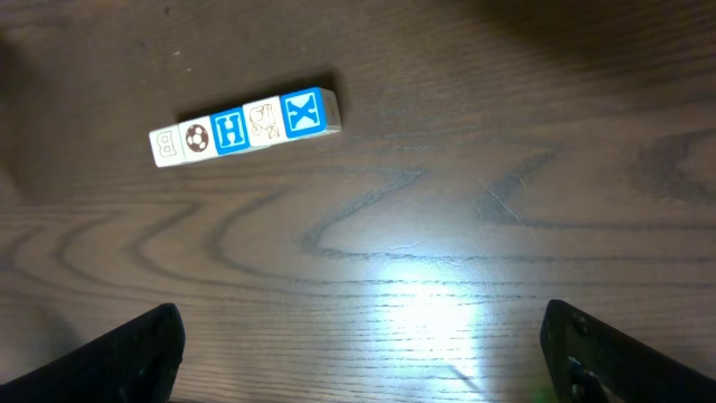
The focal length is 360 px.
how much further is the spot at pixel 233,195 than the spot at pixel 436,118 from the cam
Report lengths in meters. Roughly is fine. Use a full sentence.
The extra depth of the spot at pixel 233,195 over the spot at pixel 436,118 is 0.06 m.
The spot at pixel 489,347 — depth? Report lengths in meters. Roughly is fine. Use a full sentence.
The distance between the lens and the spot at pixel 489,347 is 0.26 m.
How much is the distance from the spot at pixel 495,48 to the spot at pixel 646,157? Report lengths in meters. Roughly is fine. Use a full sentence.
Going straight from the spot at pixel 495,48 to the spot at pixel 646,157 covers 0.11 m.
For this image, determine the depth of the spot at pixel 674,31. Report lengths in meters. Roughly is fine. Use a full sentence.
The distance between the lens and the spot at pixel 674,31 is 0.20 m.
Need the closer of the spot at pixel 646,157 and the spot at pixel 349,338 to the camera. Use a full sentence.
Of the two, the spot at pixel 646,157 and the spot at pixel 349,338, the one nearest the camera is the spot at pixel 646,157.
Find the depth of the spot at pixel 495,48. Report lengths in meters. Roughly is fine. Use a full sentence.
Relative to the camera, the spot at pixel 495,48 sits at a depth of 0.23 m.
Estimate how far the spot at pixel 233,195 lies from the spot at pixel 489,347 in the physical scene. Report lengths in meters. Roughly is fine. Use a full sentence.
A string stretched from the spot at pixel 489,347 to the spot at pixel 233,195 would measure 0.23 m.
